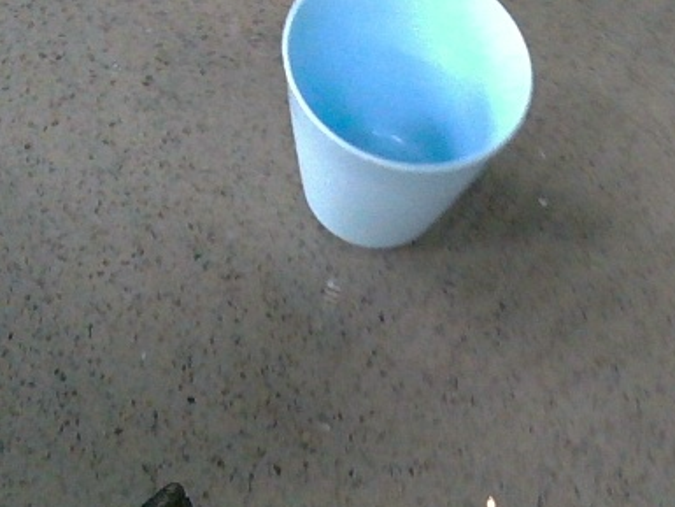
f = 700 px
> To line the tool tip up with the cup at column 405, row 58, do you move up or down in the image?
up
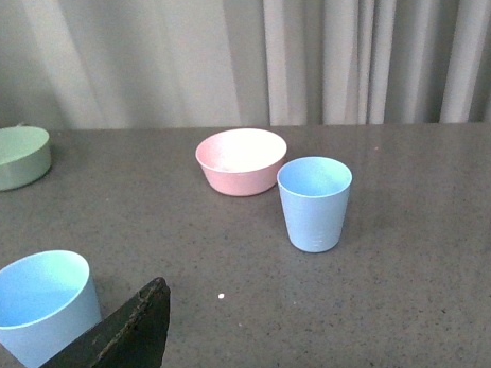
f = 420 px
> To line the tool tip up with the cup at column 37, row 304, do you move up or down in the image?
down
